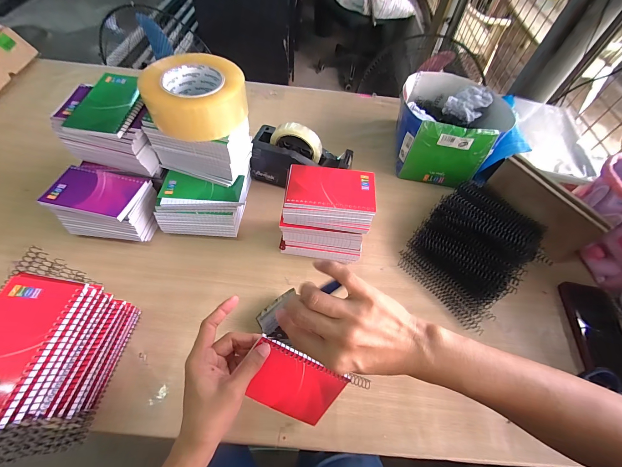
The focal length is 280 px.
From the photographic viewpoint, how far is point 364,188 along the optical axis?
1.362ft

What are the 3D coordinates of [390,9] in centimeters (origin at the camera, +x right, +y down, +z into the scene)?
(63.9, -179.5, 222.1)

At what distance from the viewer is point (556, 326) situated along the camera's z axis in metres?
0.472

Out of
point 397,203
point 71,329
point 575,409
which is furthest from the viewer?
point 397,203

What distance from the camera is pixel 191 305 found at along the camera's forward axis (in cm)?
45.4

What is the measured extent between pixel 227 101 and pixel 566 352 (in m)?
0.648

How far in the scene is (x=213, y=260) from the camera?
1.642ft

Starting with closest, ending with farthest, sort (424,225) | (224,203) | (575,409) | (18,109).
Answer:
(575,409) → (224,203) → (424,225) → (18,109)

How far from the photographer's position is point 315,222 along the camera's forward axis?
41.7 cm

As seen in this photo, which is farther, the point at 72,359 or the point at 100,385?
the point at 100,385

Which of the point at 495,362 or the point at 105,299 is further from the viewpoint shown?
the point at 105,299

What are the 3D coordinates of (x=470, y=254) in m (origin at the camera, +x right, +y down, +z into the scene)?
(0.281, 0.037, 0.489)

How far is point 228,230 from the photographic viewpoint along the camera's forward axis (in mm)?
484

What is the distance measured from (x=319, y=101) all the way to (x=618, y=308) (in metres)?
0.800

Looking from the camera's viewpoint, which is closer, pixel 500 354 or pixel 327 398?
pixel 500 354

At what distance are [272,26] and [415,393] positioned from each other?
221.2 centimetres

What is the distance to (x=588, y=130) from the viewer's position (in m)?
0.737

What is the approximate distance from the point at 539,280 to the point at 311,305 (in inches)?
20.41

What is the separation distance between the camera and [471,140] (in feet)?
1.758

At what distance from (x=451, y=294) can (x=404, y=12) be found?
2642 millimetres

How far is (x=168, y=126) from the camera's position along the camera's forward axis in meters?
0.375

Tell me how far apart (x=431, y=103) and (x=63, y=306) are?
804 millimetres

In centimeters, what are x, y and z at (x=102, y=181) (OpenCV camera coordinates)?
(-34.1, -8.5, 45.2)
